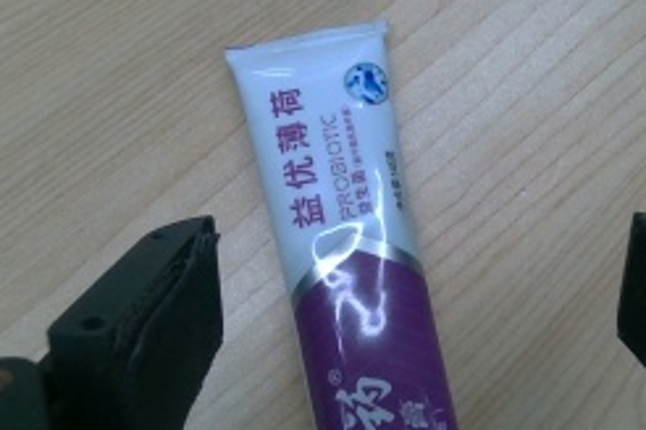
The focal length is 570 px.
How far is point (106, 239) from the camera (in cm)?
15.7
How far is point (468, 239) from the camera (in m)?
0.156
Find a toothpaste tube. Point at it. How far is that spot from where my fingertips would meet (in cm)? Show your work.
Where the fingertips would meet: pixel (414, 250), depth ~ 11.2 cm
Toothpaste tube: pixel (311, 77), depth ~ 15.0 cm
Ahead = object depth - fingertip depth = 15.0 - 11.2 = 3.8 cm
Right of the fingertips ~ -2.4 cm
Down from the fingertips ~ -4.3 cm
Straight-line distance = sqrt(ahead**2 + right**2 + down**2) = sqrt(3.8**2 + (-2.4)**2 + (-4.3)**2) = 6.2 cm
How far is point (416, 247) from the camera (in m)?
0.142
